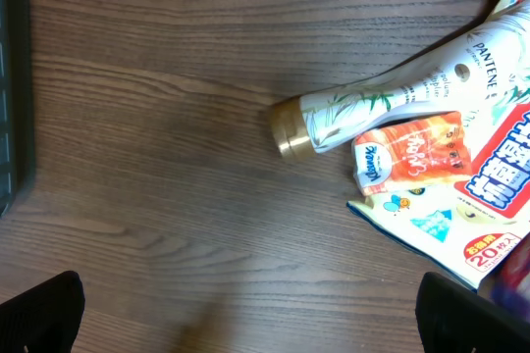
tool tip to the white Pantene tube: 8.5 inches
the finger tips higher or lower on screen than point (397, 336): higher
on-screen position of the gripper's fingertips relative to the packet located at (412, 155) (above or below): below
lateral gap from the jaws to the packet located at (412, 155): right by 4.9 inches
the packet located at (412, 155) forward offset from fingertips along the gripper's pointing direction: 5.8 inches
